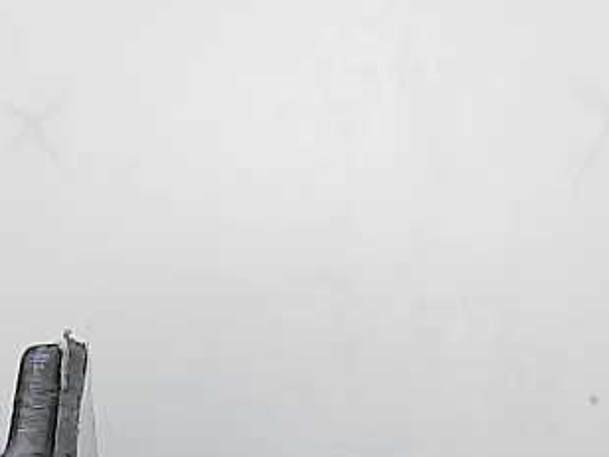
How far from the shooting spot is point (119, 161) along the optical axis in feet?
0.77

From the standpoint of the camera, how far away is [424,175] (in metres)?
0.24

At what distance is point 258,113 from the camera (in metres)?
0.24

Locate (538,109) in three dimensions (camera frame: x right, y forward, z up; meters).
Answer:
(0.042, 0.243, 0.021)

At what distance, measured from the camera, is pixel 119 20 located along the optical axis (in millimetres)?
243

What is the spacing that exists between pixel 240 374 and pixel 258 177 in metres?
0.04

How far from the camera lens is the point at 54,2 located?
0.799 feet

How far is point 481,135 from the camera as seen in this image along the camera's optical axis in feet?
0.79

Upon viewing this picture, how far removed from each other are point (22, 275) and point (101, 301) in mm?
14

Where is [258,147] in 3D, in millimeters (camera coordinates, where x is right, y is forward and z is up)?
(-8, 237, 14)

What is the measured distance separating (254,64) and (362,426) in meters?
0.07

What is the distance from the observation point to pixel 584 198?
238 mm

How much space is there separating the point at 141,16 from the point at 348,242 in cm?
5.6

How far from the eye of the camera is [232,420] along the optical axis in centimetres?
22.0

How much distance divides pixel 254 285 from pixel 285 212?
14 mm

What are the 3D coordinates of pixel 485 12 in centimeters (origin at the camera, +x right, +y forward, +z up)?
(3.4, 24.9, 4.0)

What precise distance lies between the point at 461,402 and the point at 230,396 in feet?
0.13

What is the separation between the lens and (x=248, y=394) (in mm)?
222
